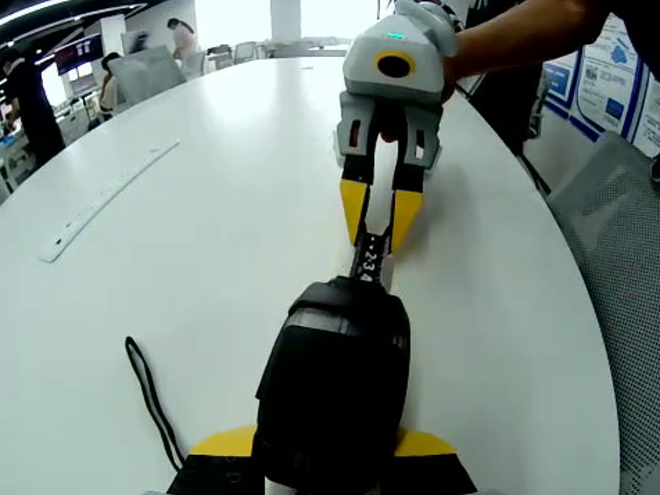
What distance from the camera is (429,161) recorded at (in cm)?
21.5

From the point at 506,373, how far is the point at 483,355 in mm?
22

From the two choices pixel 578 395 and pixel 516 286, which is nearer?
pixel 578 395

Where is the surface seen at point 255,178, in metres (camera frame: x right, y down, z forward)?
(-0.085, -0.082, 0.328)

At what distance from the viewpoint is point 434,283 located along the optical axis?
0.699ft

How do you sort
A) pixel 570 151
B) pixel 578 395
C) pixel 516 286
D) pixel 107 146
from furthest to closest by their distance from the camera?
1. pixel 570 151
2. pixel 107 146
3. pixel 516 286
4. pixel 578 395

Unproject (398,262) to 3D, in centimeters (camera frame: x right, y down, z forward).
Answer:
(5.4, 1.2, 22.8)

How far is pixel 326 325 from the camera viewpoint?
82 mm

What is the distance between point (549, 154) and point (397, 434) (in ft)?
7.799

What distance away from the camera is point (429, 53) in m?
0.164

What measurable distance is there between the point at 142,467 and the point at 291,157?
359 mm

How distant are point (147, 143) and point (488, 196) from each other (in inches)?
22.87

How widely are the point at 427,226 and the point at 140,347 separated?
0.852 ft

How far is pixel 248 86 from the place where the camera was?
0.781m

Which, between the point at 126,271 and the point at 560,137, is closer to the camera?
the point at 126,271

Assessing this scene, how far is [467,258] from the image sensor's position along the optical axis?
0.234 meters

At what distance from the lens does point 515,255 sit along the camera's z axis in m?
0.239

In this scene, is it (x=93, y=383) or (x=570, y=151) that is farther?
(x=570, y=151)

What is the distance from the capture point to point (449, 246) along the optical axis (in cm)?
24.5

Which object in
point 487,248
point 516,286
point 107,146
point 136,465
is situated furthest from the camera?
point 107,146

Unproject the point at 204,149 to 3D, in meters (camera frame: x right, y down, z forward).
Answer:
(-0.192, -0.157, 0.410)

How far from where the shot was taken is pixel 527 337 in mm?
174

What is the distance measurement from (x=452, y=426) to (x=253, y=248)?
0.647 ft
